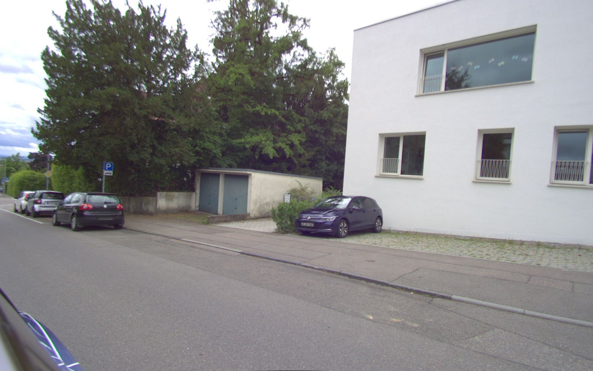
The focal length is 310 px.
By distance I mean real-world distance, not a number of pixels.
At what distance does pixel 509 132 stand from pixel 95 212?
15606 mm

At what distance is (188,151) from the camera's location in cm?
1628

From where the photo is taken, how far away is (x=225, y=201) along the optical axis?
1759 cm

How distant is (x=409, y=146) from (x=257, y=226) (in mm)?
23266

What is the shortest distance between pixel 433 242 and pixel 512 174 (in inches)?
171

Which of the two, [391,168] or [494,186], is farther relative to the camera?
[391,168]

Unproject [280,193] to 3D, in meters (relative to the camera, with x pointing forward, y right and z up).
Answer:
(17.56, -0.65, -0.47)

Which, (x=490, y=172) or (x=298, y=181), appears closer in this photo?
(x=490, y=172)

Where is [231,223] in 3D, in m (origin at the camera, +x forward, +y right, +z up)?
(14.54, -2.86, -1.78)

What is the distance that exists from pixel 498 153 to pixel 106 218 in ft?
49.3

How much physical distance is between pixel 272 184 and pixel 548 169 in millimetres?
11770

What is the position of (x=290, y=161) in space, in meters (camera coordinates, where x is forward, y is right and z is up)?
(24.31, -0.14, 1.74)

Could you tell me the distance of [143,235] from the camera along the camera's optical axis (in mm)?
10814

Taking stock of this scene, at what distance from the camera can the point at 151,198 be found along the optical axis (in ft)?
58.0

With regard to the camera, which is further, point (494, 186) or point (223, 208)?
point (223, 208)

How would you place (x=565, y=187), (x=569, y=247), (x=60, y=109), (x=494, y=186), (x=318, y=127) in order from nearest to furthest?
(x=569, y=247) → (x=565, y=187) → (x=494, y=186) → (x=60, y=109) → (x=318, y=127)

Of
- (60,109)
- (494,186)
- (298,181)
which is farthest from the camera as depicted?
(298,181)

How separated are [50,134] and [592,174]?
25.3 m

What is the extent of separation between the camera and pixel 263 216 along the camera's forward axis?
16.6 meters

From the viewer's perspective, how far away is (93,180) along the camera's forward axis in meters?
24.2

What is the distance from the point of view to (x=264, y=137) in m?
20.1

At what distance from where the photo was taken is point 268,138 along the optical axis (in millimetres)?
20122

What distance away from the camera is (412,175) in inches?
522
